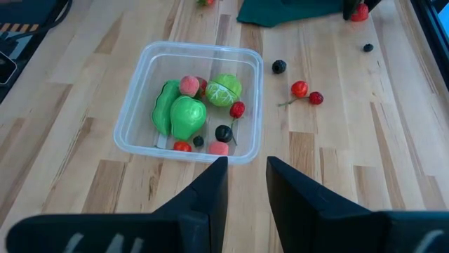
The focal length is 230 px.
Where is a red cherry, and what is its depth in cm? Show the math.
Position in the image: (237, 108)
Edges: (232, 117), (242, 102)
Span in the image = √((242 − 232)² + (117 − 102)²) = 18 px
Actual span ≈ 2.7 cm
Distance = focal length × actual span / span in the image = 230 × 2.7 / 18 = 34.5 cm
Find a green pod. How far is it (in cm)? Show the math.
Position in the image: (170, 93)
Edges: (158, 131), (173, 80)
Span in the image = √((173 − 158)² + (131 − 80)²) = 53 px
Actual span ≈ 8.3 cm
Distance = focal length × actual span / span in the image = 230 × 8.3 / 53 = 36.0 cm
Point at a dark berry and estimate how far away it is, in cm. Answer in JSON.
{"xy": [279, 65], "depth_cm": 38.1}
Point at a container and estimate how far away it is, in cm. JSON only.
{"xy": [172, 60], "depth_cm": 39.9}
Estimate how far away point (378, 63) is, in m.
0.42
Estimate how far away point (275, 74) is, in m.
0.40
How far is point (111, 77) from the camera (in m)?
0.39
